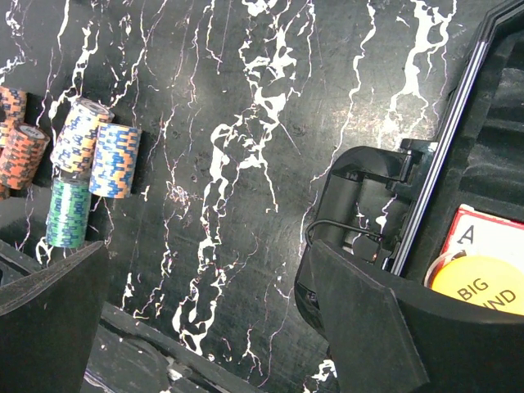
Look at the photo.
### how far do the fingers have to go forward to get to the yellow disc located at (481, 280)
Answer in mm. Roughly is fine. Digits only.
10

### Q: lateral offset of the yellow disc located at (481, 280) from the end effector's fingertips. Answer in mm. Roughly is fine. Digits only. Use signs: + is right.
+154

